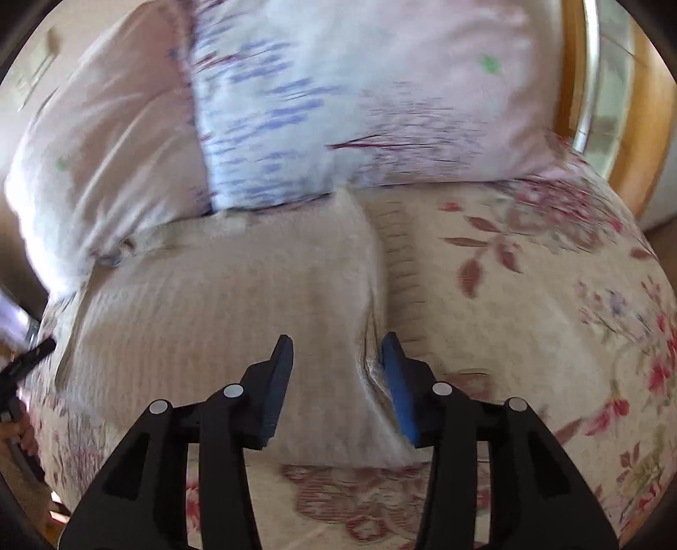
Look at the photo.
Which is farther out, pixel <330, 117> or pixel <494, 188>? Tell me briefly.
For pixel <330, 117> versus pixel <494, 188>, the deeper object is pixel <494, 188>.

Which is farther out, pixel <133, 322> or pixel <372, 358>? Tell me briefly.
For pixel <133, 322> versus pixel <372, 358>, the deeper object is pixel <133, 322>.

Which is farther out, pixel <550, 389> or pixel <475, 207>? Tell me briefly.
For pixel <550, 389> versus pixel <475, 207>, the deeper object is pixel <475, 207>.

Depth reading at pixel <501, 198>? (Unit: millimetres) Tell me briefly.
Pixel <501, 198> appears at a camera distance of 219 millimeters.

